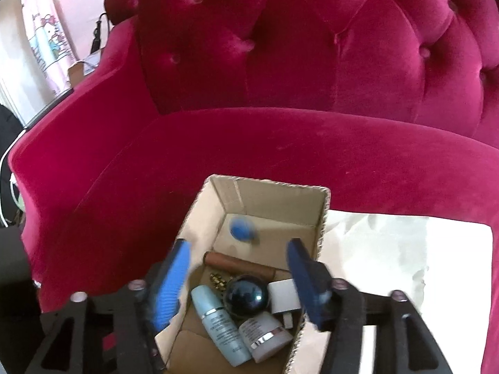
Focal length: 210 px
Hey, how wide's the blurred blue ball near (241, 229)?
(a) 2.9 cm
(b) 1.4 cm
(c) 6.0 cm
a

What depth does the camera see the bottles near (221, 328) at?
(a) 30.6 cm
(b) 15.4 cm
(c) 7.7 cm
b

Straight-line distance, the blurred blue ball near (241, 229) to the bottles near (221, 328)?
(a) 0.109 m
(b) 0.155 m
a

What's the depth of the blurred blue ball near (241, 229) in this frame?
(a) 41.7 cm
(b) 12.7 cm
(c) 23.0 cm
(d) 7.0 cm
c

